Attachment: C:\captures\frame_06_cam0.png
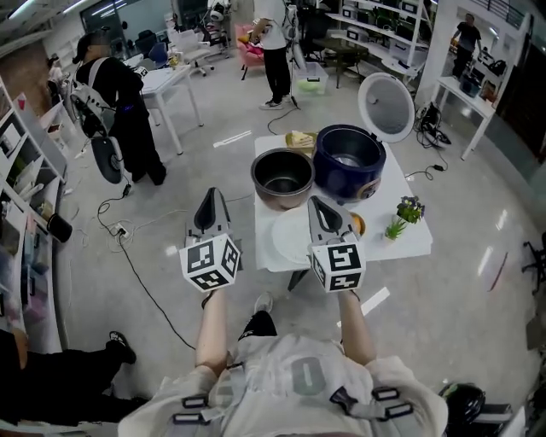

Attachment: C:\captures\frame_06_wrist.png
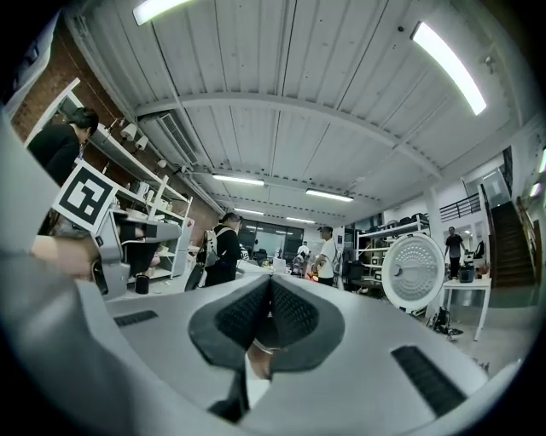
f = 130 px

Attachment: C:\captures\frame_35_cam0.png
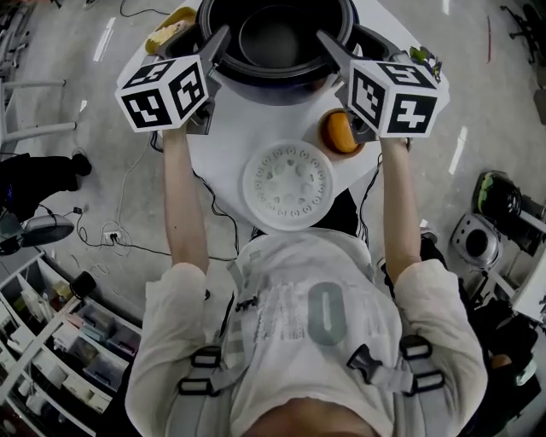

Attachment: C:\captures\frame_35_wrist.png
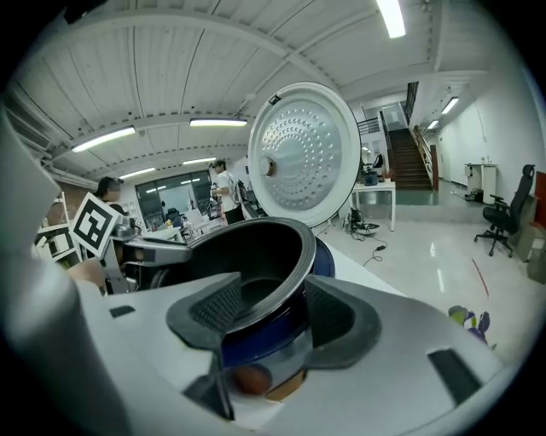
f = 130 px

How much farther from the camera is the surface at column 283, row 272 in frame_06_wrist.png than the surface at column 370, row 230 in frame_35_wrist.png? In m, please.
2.08
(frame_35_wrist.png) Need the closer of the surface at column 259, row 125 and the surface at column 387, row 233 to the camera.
surface at column 259, row 125
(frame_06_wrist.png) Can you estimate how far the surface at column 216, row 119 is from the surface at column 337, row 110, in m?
1.77
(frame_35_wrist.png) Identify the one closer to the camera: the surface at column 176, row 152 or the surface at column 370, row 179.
surface at column 370, row 179
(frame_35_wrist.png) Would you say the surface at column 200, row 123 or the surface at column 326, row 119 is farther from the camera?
surface at column 200, row 123
